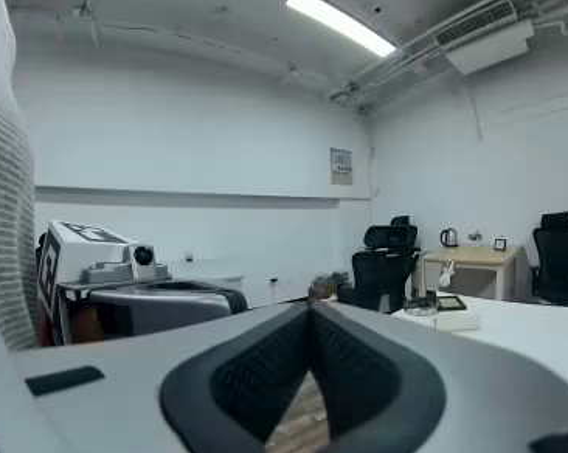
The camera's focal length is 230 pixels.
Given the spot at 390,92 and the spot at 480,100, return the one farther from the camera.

The spot at 390,92

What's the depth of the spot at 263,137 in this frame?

9.2 ft

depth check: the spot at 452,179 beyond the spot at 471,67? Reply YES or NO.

YES

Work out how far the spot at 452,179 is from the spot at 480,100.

3.5 ft

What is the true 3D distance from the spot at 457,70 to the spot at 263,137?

9.1 ft

